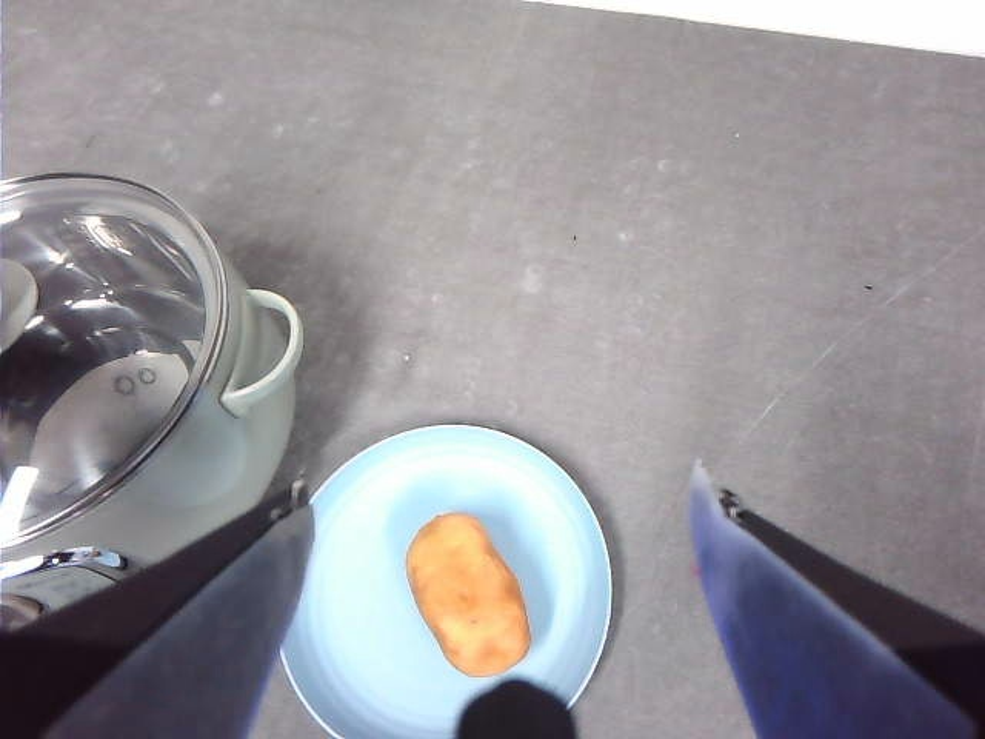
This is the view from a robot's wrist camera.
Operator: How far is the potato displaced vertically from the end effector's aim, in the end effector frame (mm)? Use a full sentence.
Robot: The TCP, moving up or down in the tool frame to center on the potato, needs to go 180 millimeters down.
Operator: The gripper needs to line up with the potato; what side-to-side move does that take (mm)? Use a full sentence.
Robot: Centering the tool tip on the potato calls for a sideways translation of 20 millimeters to the left.
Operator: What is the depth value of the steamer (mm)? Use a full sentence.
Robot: The camera sees the steamer at a depth of 382 millimeters.
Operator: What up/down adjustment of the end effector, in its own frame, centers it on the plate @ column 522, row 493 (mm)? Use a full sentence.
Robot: The up/down offset of the plate @ column 522, row 493 from the tool axis, in gripper coordinates, is 171 millimeters down.
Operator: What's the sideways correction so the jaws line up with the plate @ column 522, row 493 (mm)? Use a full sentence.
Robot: Taken left-right from the claw, the plate is located 12 millimeters to the right.
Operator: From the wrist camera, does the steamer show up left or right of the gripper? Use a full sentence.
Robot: Relative to the gripper, the steamer is on the left.
